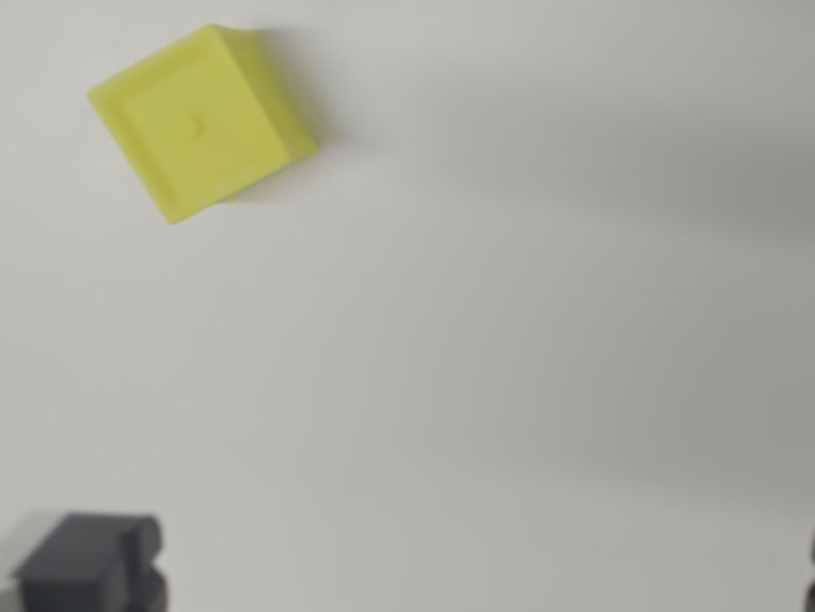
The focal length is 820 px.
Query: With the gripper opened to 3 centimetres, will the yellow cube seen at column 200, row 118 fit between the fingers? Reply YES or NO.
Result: NO
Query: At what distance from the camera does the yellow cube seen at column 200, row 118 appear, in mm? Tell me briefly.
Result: Measured from the camera, the yellow cube seen at column 200, row 118 is 305 millimetres away.
